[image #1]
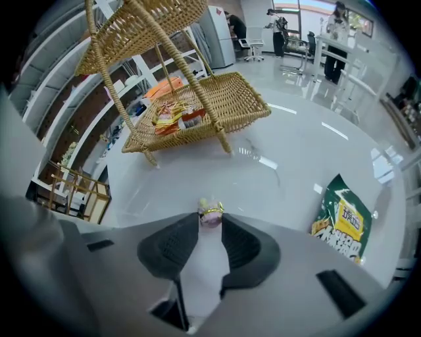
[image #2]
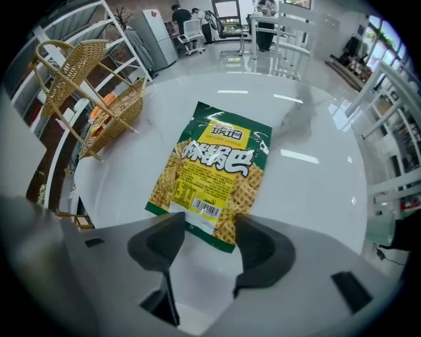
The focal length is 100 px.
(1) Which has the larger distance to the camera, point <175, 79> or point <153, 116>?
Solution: Point <175, 79> is farther.
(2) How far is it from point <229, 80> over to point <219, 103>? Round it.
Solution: approx 9 cm
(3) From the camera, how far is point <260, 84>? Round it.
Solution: That's 17 cm.
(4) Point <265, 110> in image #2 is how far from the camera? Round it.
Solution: Maybe 15 cm.
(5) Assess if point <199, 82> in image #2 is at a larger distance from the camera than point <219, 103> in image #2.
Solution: yes
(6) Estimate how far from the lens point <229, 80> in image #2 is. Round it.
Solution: 20 cm or so.
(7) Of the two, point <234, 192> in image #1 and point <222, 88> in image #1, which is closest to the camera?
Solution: Point <234, 192> in image #1 is closer.
